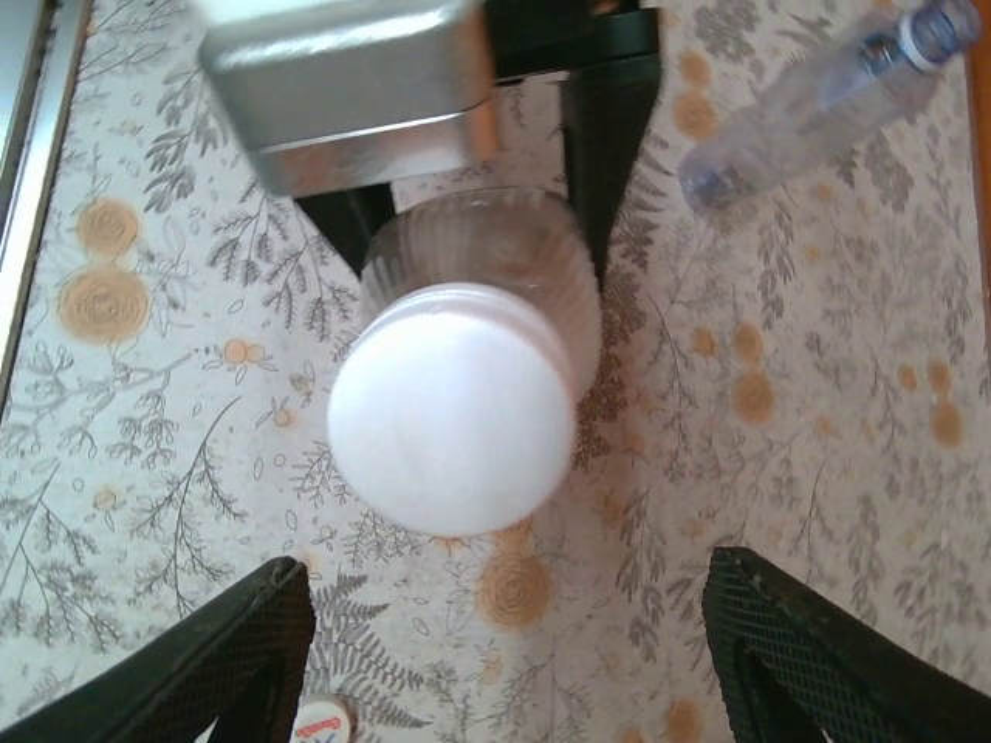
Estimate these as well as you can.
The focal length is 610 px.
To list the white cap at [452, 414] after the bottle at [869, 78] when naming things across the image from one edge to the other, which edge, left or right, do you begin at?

right

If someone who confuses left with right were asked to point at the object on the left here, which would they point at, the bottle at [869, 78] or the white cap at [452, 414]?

the bottle

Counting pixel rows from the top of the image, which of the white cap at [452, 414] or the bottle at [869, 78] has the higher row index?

the white cap

